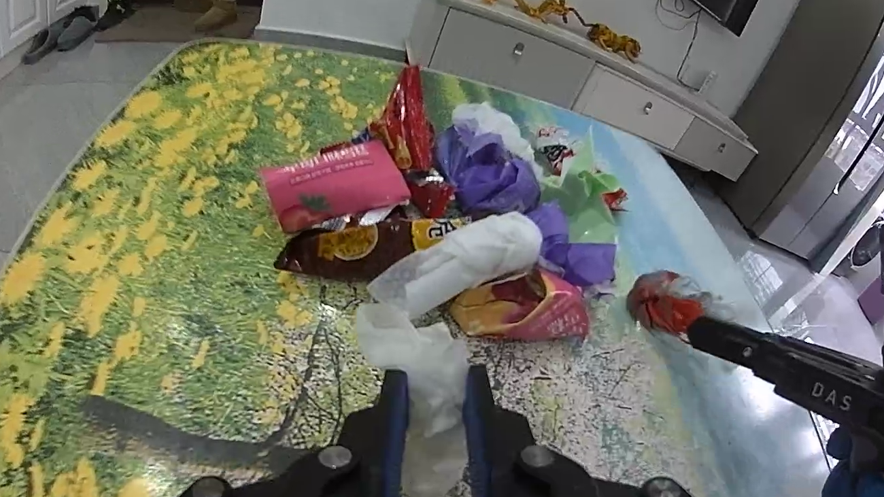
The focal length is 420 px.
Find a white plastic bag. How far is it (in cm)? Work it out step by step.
Position in the image: (494, 247)
Endpoints: (444, 239), (466, 288)
Size in pixels = sqrt((466 - 444)^2 + (288 - 239)^2) = 54 px
Real size: about 2.3 cm
Distance = focal length * real size / size in pixels = 420 * 2.3 / 54 = 17.9 cm
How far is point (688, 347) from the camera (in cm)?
24.8
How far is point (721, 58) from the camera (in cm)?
158.0
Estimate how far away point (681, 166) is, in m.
1.984
